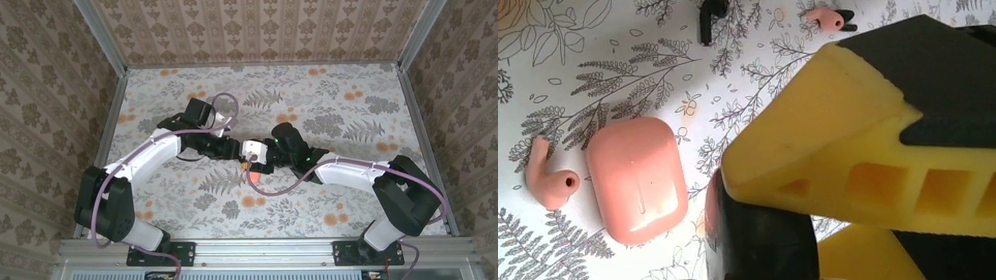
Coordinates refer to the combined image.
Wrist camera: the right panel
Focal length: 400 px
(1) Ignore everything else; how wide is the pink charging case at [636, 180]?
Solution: roughly 1.7 inches
